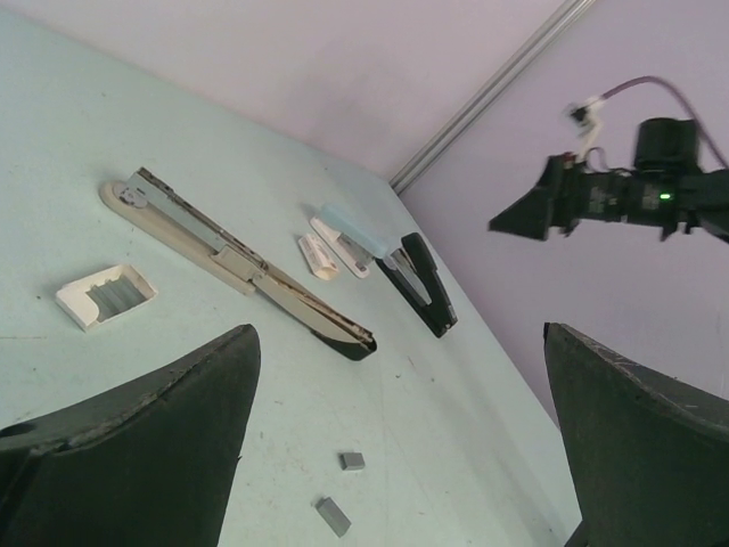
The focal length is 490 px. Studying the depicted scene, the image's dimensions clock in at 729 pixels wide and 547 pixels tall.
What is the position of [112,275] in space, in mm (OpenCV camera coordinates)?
(-182, 1, 370)

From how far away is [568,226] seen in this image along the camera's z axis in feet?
1.878

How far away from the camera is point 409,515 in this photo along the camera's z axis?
421 millimetres

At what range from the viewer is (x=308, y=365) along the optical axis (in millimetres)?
465

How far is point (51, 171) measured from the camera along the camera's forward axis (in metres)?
0.410

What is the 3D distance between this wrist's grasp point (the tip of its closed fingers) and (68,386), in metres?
0.246

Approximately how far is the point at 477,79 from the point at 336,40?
0.338 m

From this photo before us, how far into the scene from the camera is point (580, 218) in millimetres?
567

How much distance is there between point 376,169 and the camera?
100.3 centimetres

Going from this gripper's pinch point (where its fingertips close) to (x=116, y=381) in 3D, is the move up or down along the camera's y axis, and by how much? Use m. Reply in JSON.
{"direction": "down", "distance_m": 0.051}

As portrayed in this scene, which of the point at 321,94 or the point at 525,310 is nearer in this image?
the point at 321,94

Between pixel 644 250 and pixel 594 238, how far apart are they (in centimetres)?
8.4

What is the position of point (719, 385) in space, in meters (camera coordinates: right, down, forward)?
(0.545, 0.173, 0.702)

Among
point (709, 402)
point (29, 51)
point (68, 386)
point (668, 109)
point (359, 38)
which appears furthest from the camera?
point (668, 109)

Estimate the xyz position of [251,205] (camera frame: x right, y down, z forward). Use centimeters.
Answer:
(-13.1, -7.9, 58.6)

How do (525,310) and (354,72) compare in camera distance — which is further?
(525,310)

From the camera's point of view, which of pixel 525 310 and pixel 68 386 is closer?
pixel 68 386

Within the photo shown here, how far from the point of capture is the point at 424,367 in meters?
0.614

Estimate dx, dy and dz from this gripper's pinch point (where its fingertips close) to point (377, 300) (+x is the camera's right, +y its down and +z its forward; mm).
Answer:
(7, 17, 501)

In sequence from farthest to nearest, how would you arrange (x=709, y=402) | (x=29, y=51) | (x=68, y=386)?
(x=29, y=51) > (x=68, y=386) > (x=709, y=402)

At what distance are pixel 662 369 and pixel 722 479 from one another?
823 mm

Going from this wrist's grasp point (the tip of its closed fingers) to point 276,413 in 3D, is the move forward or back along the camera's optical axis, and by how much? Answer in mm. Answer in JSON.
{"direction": "forward", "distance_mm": 248}

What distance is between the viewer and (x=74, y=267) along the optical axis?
0.362 metres

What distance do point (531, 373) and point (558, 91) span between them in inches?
20.77

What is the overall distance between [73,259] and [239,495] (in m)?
0.204

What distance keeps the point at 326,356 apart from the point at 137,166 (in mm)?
258

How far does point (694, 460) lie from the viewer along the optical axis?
6.8 cm
